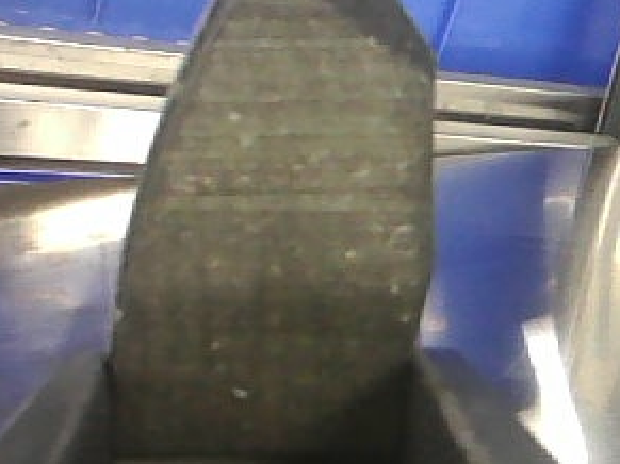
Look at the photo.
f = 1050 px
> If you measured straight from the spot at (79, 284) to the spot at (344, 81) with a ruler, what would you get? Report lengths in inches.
~19.7 inches.
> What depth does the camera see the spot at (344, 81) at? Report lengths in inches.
~4.4 inches.
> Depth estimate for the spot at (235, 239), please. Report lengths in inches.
~4.3 inches.
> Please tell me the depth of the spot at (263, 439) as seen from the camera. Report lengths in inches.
~4.5 inches.
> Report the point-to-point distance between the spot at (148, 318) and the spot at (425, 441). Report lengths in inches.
~1.2 inches.
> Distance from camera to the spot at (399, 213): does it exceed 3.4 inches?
Yep.
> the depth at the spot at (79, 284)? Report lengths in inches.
~23.2 inches.
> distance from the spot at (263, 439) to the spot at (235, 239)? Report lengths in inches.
~0.9 inches.
